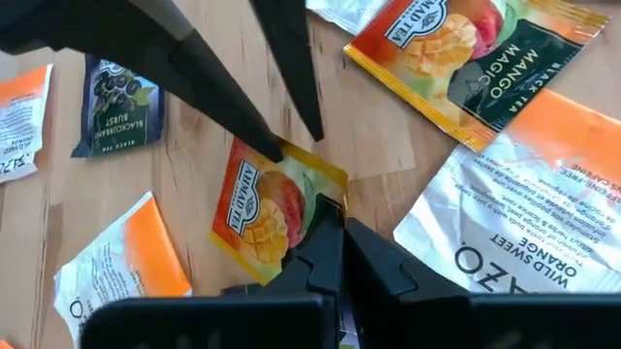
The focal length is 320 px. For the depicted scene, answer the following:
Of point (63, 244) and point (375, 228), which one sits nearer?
point (375, 228)

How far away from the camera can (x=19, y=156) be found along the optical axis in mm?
206

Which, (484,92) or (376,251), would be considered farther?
(484,92)

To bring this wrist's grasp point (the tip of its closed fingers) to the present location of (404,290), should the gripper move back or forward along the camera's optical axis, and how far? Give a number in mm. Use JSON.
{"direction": "back", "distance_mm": 49}

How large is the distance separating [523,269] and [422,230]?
36mm

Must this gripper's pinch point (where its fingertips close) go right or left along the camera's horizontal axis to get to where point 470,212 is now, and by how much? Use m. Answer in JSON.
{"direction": "right", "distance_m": 0.048}

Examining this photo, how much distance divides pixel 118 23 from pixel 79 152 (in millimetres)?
156

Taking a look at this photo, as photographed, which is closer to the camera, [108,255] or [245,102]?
[245,102]

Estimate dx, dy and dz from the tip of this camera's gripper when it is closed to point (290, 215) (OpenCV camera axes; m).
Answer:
(-0.020, -0.004, 0.011)

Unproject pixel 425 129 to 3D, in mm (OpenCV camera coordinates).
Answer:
(46, -20, 132)

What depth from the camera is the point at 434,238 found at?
4.78 inches

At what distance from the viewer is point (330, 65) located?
0.497ft

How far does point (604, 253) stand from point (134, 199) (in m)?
0.211

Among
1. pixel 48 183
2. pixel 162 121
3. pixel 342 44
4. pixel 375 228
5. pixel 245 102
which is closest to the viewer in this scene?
pixel 245 102

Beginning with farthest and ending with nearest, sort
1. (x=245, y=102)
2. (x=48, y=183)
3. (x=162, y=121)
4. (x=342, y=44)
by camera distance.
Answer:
(x=48, y=183) → (x=162, y=121) → (x=342, y=44) → (x=245, y=102)

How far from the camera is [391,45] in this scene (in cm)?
14.0

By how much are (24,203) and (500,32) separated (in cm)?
28.6

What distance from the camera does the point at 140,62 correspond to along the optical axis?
0.085 m

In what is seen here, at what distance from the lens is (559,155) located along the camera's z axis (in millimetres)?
113

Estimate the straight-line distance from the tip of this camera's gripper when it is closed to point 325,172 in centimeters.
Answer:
2.2

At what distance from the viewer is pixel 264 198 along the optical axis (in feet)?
0.422

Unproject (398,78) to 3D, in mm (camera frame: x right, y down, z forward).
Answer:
(36, -43, 138)

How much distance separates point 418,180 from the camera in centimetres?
12.9

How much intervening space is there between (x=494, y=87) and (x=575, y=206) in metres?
0.052

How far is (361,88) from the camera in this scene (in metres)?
0.144

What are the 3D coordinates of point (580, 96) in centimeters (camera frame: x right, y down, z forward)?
(9.9, -3.0, 11.6)

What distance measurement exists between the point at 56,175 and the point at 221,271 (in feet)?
0.451
